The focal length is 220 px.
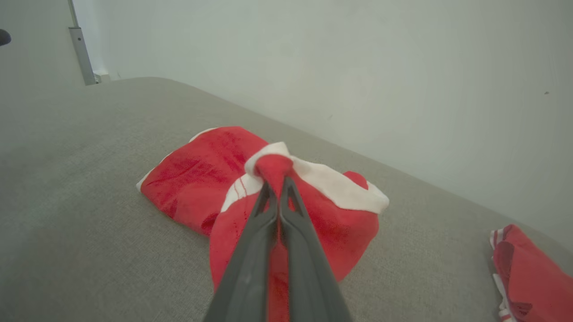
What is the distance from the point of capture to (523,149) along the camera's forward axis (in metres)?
0.394

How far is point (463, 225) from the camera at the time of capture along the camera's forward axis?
30.0 centimetres

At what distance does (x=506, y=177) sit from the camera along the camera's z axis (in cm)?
42.9

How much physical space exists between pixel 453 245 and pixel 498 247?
4.9cm

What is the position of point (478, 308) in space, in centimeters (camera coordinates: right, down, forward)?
(19.1, 14.6, 20.4)

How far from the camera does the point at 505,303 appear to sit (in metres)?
0.206

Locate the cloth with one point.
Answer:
[277, 170]

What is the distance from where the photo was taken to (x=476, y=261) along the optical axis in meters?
0.251

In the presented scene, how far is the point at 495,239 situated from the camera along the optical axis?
0.277 m

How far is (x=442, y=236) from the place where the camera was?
0.267 meters

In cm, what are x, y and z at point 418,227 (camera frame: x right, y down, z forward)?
(16.5, 8.3, 26.7)

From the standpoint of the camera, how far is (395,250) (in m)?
0.231

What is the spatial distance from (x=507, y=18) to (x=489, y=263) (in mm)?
383

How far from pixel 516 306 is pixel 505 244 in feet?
0.245

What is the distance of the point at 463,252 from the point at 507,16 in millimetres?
385
